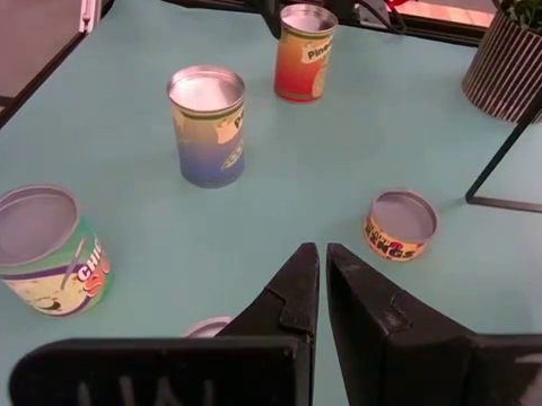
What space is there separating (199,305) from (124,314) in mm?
57

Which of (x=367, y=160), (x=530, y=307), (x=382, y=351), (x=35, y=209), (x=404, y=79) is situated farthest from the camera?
(x=404, y=79)

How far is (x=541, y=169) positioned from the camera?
431 mm

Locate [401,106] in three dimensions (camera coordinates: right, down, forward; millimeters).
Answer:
(177, -131, 486)

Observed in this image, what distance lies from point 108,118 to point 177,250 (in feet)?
0.652

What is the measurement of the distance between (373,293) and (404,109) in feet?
1.517

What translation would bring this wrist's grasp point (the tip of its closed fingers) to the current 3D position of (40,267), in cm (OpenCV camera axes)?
(-16.0, 2.2, 12.8)

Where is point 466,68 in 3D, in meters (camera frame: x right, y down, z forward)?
(0.312, -0.215, 0.561)

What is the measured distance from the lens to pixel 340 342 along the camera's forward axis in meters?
0.086

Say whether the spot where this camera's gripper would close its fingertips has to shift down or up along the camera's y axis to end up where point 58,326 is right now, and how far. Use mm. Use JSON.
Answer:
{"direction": "down", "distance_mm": 74}

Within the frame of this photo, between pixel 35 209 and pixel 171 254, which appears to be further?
pixel 171 254

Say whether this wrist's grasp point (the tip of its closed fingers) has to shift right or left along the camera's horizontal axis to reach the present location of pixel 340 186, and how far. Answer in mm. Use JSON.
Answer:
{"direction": "right", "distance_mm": 57}

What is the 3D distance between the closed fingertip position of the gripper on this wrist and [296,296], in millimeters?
38

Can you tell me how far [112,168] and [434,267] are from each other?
0.332 metres

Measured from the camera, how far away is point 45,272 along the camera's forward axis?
0.242m

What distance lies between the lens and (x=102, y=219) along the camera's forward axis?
346mm

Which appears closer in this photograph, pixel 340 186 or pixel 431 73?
pixel 340 186

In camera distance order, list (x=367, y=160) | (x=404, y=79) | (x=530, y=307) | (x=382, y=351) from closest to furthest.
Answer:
1. (x=382, y=351)
2. (x=530, y=307)
3. (x=367, y=160)
4. (x=404, y=79)

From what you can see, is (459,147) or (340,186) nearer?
(340,186)

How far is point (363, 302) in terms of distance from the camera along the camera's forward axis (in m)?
0.069

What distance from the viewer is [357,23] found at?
1.992ft

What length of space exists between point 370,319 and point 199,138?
285 millimetres

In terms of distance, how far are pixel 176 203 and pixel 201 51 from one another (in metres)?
0.274

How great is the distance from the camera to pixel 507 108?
47.2cm

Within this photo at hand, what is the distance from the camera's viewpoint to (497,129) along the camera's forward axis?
0.473m

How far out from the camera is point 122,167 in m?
0.387

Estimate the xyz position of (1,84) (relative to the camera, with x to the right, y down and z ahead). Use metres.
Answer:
(-1.207, -0.536, 1.722)
